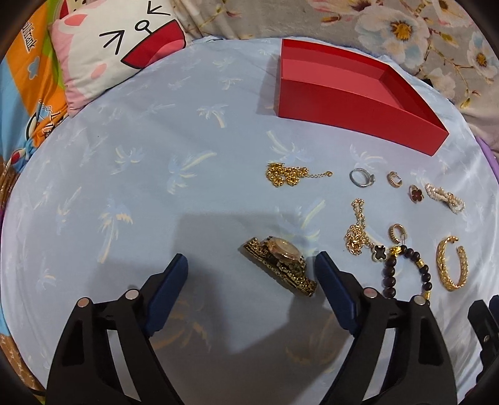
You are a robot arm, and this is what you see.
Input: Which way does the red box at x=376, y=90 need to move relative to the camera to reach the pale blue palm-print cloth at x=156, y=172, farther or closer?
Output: closer
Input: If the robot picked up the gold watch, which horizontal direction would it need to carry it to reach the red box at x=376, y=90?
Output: right
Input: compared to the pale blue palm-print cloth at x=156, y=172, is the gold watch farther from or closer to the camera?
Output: closer
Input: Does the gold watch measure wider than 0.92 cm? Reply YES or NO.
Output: YES
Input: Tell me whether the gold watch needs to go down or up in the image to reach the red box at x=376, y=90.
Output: up
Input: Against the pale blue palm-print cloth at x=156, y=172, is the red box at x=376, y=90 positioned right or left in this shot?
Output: right
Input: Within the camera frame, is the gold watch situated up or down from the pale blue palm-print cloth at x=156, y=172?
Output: down
